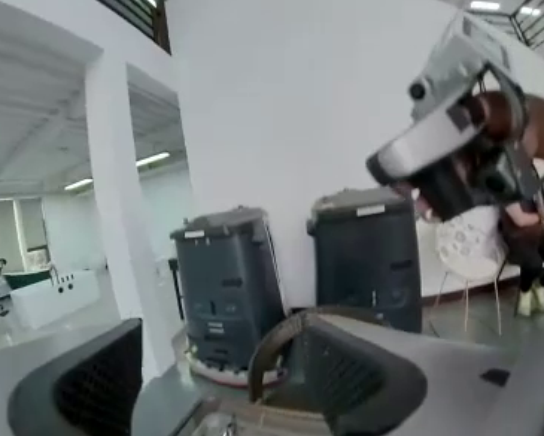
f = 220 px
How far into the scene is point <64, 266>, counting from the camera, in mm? About 4585 millimeters
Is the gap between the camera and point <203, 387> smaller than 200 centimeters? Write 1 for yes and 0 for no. 1
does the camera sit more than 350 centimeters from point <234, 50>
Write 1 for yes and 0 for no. 0
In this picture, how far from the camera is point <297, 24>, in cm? About 168.6 centimeters
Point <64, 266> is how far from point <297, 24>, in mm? About 7450 millimeters
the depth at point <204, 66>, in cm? About 188.7 centimeters
